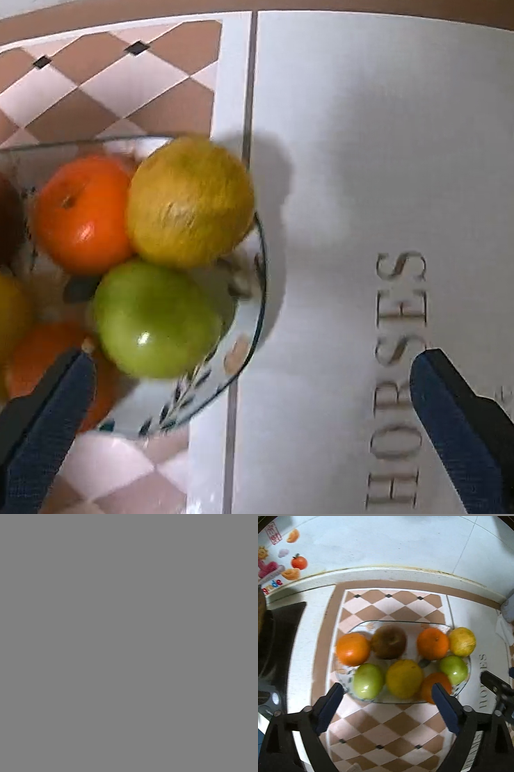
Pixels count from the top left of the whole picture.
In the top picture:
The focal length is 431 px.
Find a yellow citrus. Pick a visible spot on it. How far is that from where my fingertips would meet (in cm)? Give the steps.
Where the fingertips would meet: at (254, 353), depth ≈ 12.9 cm
Yellow citrus: at (189, 201), depth ≈ 16.5 cm
Ahead = object depth - fingertip depth = 16.5 - 12.9 = 3.6 cm
Right of the fingertips ≈ -2.5 cm
Down from the fingertips ≈ -5.0 cm
Total distance = √(ahead² + right² + down²) = √(3.6² + (-2.5)² + (-5.0)²) = 6.6 cm
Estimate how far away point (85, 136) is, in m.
0.26
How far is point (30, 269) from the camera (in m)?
0.24
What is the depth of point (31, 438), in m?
0.07
